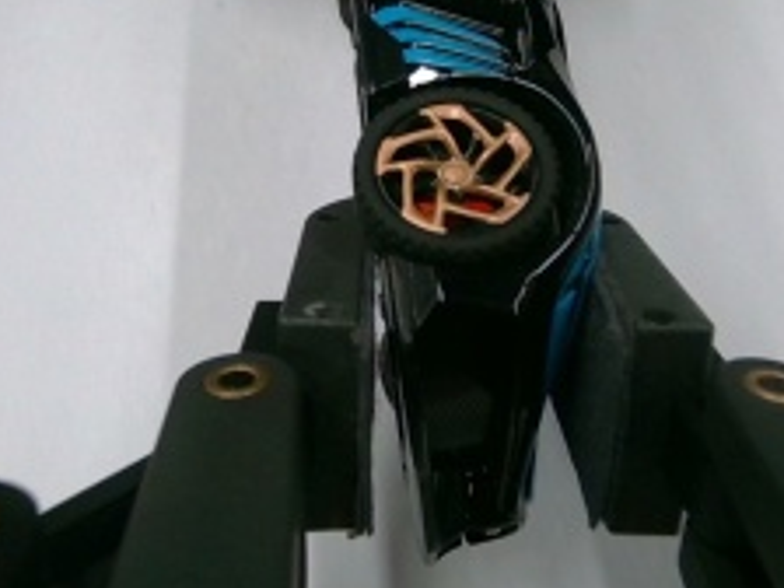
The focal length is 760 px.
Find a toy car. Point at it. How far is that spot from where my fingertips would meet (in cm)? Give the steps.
Where the fingertips would meet: pixel (444, 247), depth ≈ 11.2 cm
Toy car: pixel (474, 159), depth ≈ 7.0 cm
Ahead = object depth - fingertip depth = 7.0 - 11.2 = -4.2 cm
Right of the fingertips ≈ -0.1 cm
Down from the fingertips ≈ -1.1 cm
Distance = √(ahead² + right² + down²) = √((-4.2)² + (-0.1)² + (-1.1)²) = 4.3 cm
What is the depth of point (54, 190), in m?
0.158
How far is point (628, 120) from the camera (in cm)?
16.5
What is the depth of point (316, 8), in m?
0.183
